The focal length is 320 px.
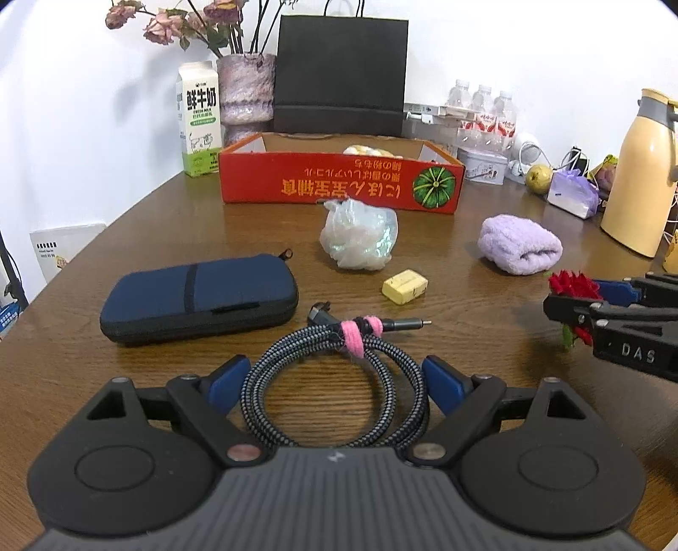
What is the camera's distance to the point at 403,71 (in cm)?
49.6

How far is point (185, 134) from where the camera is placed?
498 mm

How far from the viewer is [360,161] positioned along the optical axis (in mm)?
372

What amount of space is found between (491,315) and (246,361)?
18.5 centimetres

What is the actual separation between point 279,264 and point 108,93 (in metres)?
0.80

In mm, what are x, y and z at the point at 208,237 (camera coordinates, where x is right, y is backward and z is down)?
(-140, -321, -48)

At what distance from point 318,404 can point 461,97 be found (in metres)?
0.74

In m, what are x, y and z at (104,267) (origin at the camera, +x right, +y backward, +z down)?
(-0.242, -0.264, -0.016)

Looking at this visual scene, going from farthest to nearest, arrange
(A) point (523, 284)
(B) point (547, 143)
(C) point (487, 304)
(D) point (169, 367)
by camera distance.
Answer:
1. (B) point (547, 143)
2. (A) point (523, 284)
3. (C) point (487, 304)
4. (D) point (169, 367)

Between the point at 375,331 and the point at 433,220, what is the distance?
258mm

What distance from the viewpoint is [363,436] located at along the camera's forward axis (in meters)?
0.13

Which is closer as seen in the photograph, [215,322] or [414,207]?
[215,322]

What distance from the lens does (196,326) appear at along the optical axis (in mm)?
182

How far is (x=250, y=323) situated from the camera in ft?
0.64

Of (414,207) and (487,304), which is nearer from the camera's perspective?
(487,304)

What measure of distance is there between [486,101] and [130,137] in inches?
35.52

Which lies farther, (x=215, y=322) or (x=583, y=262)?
(x=583, y=262)

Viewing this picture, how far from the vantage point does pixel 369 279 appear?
0.862 feet

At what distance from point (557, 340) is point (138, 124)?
0.91m

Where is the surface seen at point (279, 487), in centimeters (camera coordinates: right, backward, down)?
(-1.0, -4.8, 3.7)

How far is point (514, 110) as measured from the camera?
0.60m

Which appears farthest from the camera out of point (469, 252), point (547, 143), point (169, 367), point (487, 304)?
point (547, 143)

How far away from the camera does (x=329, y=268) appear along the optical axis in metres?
0.28
